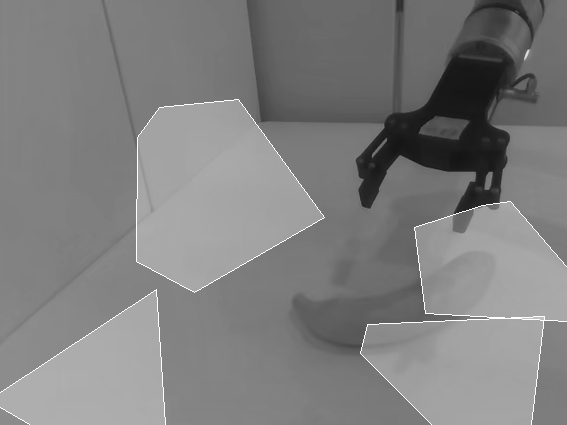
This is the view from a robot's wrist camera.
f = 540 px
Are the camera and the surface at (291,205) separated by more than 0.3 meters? yes
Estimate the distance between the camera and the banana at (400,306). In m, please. 0.417
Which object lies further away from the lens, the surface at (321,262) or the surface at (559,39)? surface at (559,39)
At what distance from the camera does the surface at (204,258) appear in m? 0.564
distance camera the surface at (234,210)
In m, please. 0.657
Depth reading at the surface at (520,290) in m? 0.470
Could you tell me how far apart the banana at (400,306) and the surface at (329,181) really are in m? 0.313
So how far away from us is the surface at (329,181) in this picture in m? 0.708
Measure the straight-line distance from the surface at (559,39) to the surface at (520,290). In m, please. 0.473
